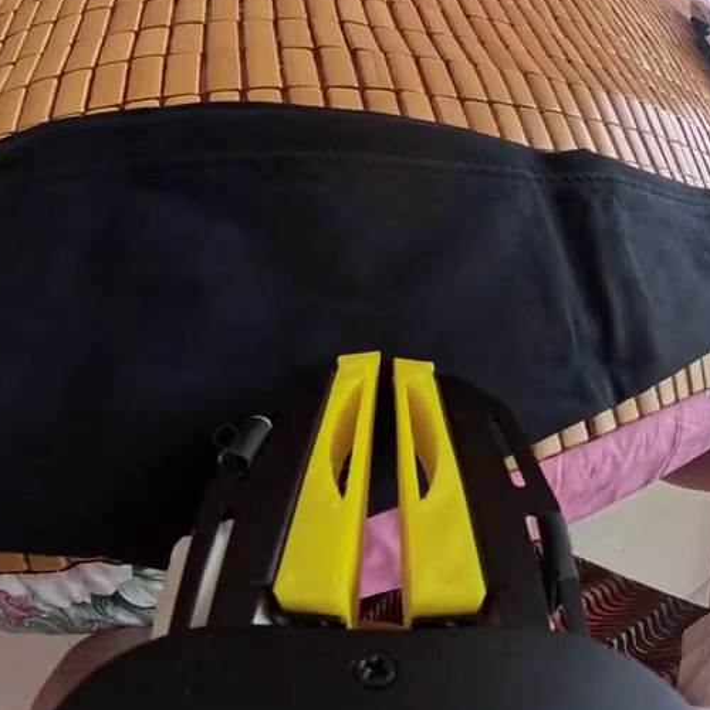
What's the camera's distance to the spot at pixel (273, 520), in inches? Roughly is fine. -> 3 inches
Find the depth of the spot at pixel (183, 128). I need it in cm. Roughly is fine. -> 17 centimeters
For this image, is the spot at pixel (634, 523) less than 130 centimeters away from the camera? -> Yes
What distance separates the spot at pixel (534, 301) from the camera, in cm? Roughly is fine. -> 21 centimeters
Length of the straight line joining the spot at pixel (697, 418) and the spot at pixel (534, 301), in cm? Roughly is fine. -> 20 centimeters
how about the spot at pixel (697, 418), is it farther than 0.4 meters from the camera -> No
